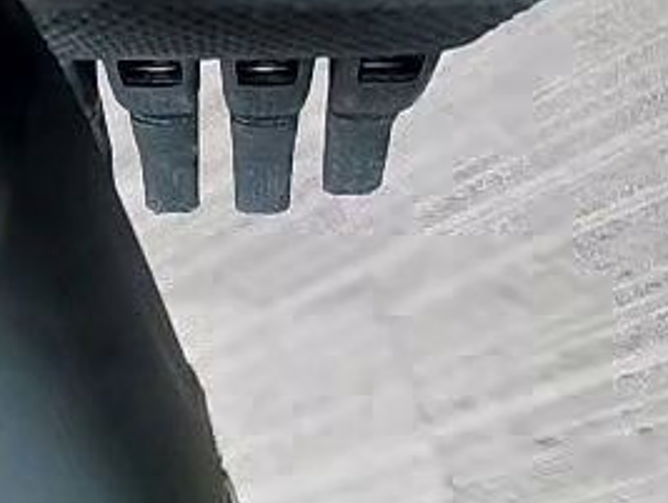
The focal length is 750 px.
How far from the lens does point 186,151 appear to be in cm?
14.3

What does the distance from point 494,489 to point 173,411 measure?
2.062 feet

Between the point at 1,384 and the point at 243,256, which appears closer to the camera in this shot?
the point at 1,384

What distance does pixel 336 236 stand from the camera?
0.765 m

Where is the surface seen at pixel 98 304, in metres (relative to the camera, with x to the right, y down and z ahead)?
(-0.019, 0.004, 0.060)

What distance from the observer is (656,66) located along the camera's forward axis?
678 mm

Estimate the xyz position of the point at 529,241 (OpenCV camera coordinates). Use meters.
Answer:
(0.165, -0.008, 0.687)

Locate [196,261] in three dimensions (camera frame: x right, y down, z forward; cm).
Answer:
(-15.5, 1.1, 82.9)

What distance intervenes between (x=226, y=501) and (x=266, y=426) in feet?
2.253

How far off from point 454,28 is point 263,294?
2.303ft

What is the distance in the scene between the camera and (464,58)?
75.0 centimetres

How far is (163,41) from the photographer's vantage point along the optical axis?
87 millimetres

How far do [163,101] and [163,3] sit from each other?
5.2 cm

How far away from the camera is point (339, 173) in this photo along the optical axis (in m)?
0.164

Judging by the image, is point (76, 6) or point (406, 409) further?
point (406, 409)

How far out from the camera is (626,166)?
669 millimetres

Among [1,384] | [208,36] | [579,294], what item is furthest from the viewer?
[579,294]

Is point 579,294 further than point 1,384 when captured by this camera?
Yes

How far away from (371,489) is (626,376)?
0.236m

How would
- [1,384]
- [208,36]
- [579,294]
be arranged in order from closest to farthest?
1. [1,384]
2. [208,36]
3. [579,294]

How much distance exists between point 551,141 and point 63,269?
682 millimetres

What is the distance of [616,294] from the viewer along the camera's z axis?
2.127 feet

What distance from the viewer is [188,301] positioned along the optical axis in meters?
0.823
